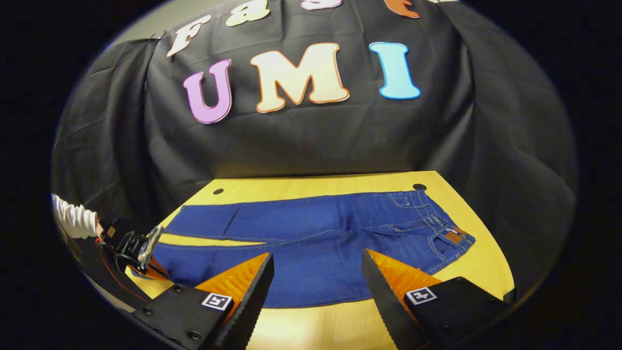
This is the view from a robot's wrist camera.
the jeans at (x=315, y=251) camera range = 36.3 cm.
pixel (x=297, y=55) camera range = 50.0 cm.
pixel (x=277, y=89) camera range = 56.3 cm.
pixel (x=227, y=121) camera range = 63.5 cm.
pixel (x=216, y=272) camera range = 29.6 cm.
